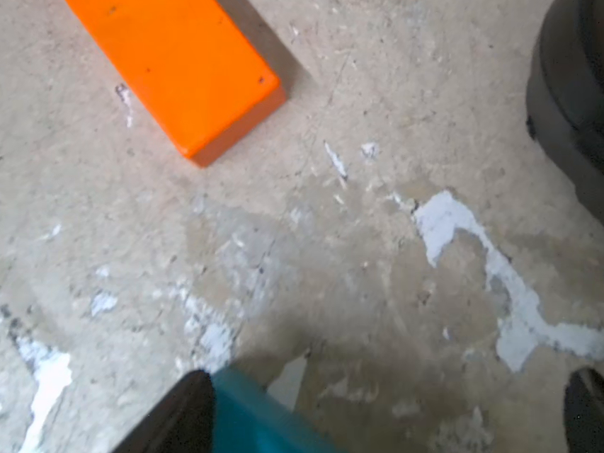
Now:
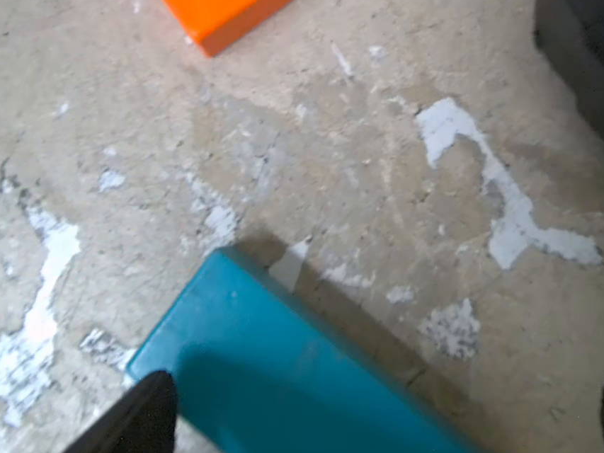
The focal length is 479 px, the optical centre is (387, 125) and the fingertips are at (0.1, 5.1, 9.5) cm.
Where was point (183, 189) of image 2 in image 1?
[176, 307]
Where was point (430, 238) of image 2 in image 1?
[434, 343]
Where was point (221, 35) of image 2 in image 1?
[213, 147]
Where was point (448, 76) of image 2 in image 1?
[444, 168]
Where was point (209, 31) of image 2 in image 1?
[200, 146]
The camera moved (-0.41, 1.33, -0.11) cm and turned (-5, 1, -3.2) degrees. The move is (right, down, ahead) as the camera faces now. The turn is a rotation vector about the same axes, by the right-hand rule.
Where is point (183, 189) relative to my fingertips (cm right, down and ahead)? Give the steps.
Match in image 1: (176, 307)
Lens distortion: small, but non-square pixels can throw off triangulation
Depth by eye ~ 12.0 cm
Right of the camera = (x - centre x) * depth / focal length = (183 - 387) * 12.0 / 479 = -5.1 cm
Down from the camera = (y - centre y) * depth / focal length = (189 - 125) * 12.0 / 479 = 1.6 cm
From the fingertips = (right, down, depth) - fingertips = (-5.1, 1.6, 12.0) - (0.1, 5.1, 9.5) = (-5.2, -3.5, 2.5) cm
Between the fingers? no
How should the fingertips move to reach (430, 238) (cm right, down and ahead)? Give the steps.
Match in image 1: (434, 343)
Lens distortion: small, but non-square pixels can throw off triangulation
Depth by eye ~ 12.6 cm
Right of the camera ~ 1.1 cm
Down from the camera ~ 2.8 cm
From the fingertips = (right, down, depth) - fingertips = (1.1, 2.8, 12.6) - (0.1, 5.1, 9.5) = (1.0, -2.3, 3.1) cm
Between the fingers? no
